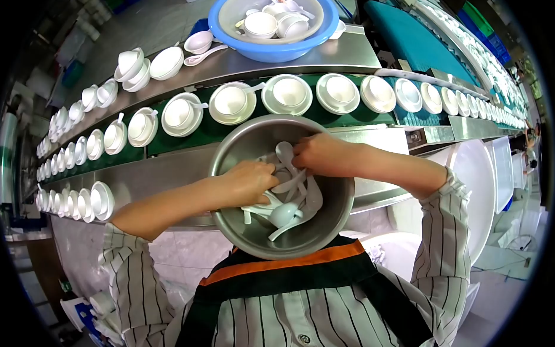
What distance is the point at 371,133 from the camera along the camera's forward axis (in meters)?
0.409

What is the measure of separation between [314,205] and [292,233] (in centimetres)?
7.4

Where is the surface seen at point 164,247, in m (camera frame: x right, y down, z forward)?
(-1.015, 0.678, 1.315)

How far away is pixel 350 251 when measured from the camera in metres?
0.254

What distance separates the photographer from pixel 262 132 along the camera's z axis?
423 mm

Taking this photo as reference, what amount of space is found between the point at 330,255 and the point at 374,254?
3.287ft

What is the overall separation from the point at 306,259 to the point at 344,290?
0.264ft

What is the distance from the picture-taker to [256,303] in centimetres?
16.9

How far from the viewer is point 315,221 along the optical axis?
35.0 centimetres

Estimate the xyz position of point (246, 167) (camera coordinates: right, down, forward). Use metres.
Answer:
(-0.049, -0.009, 0.286)

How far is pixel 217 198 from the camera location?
24.3 cm

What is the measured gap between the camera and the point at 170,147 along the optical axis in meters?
0.450

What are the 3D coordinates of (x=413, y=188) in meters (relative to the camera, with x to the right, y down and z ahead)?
(0.216, 0.026, 0.229)

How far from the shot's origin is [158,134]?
0.451 meters

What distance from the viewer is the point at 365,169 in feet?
0.772
